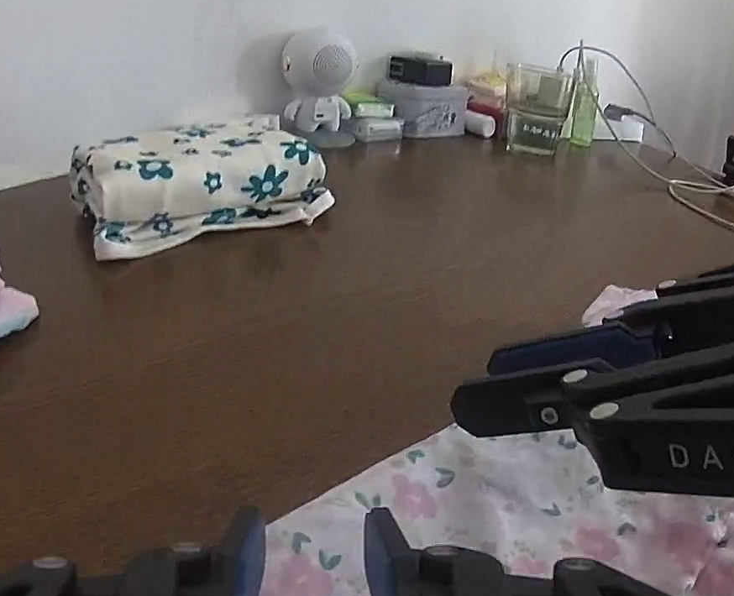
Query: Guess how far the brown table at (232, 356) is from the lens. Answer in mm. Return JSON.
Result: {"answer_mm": 299}
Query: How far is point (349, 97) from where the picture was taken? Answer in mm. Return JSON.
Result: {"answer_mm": 718}
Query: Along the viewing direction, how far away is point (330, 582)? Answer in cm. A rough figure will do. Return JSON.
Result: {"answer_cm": 17}
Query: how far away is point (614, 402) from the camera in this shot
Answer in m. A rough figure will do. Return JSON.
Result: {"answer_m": 0.15}
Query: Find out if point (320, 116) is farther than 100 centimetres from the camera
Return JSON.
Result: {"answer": false}
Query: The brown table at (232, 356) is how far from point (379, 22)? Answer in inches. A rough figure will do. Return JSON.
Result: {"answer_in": 23}
